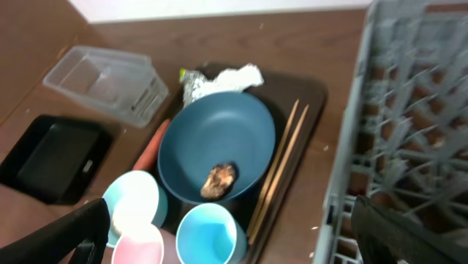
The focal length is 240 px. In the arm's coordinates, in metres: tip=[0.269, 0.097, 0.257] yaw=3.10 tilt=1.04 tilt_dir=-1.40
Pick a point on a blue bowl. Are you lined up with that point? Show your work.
Blue bowl: pixel (220, 133)
Where the gripper would land if it went straight down: (301, 263)
Gap right in the picture ≈ -0.117 m
Gap up in the picture ≈ 0.216 m
Picture right, in the arm's axes = (cos(yaw), sin(yaw)) = (cos(3.10), sin(3.10)) = (-0.999, 0.042)
Picture up, in the arm's axes = (-sin(yaw), cos(yaw)) = (-0.042, -0.999)
Move = gap right · picture right + gap up · picture up = -0.117 · (-0.999, 0.042) + 0.216 · (-0.042, -0.999) = (0.108, -0.221) m
Target = tip + move = (0.269, 0.097) + (0.108, -0.221) = (0.377, -0.124) m
Length of the move = √(0.108² + (-0.221)²) = 0.246 m
Lined up (within 0.02 m)? 0.246 ≥ 0.02, so no
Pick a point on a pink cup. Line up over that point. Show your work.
Pink cup: pixel (145, 246)
Where the gripper would land if it went straight down: (301, 263)
Gap right in the picture ≈ -0.204 m
Gap up in the picture ≈ 0.020 m
Picture right, in the arm's axes = (cos(yaw), sin(yaw)) = (cos(3.10), sin(3.10)) = (-0.999, 0.042)
Picture up, in the arm's axes = (-sin(yaw), cos(yaw)) = (-0.042, -0.999)
Move = gap right · picture right + gap up · picture up = -0.204 · (-0.999, 0.042) + 0.020 · (-0.042, -0.999) = (0.203, -0.029) m
Target = tip + move = (0.269, 0.097) + (0.203, -0.029) = (0.472, 0.068) m
Length of the move = √(0.203² + (-0.029)²) = 0.205 m
Lined up already (within 0.02 m)? 0.205 ≥ 0.02, so no
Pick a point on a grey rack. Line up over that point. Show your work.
Grey rack: pixel (420, 171)
Where the gripper would land if it went straight down: (301, 263)
Gap right in the picture ≈ 0.164 m
Gap up in the picture ≈ 0.101 m
Picture right, in the arm's axes = (cos(yaw), sin(yaw)) = (cos(3.10), sin(3.10)) = (-0.999, 0.042)
Picture up, in the arm's axes = (-sin(yaw), cos(yaw)) = (-0.042, -0.999)
Move = gap right · picture right + gap up · picture up = 0.164 · (-0.999, 0.042) + 0.101 · (-0.042, -0.999) = (-0.168, -0.094) m
Target = tip + move = (0.269, 0.097) + (-0.168, -0.094) = (0.101, 0.003) m
Length of the move = √((-0.168)² + (-0.094)²) = 0.193 m
Lined up already (within 0.02 m)? 0.193 ≥ 0.02, so no
